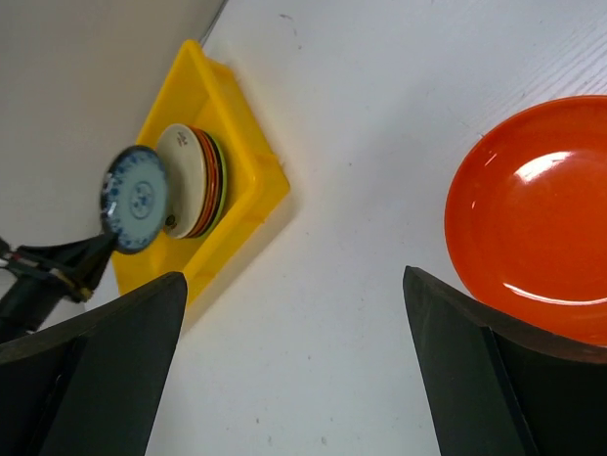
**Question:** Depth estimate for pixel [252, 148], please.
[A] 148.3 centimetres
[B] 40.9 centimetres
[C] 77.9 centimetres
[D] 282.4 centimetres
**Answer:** B

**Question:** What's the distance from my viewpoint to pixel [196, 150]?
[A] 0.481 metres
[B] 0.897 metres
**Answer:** A

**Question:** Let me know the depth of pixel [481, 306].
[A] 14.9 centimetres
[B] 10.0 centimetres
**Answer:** B

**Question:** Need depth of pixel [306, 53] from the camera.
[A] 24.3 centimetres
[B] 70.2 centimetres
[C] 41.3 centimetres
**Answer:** C

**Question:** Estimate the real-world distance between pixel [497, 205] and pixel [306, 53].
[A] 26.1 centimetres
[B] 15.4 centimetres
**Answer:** A

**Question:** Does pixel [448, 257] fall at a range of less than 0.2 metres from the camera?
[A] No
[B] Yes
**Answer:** A

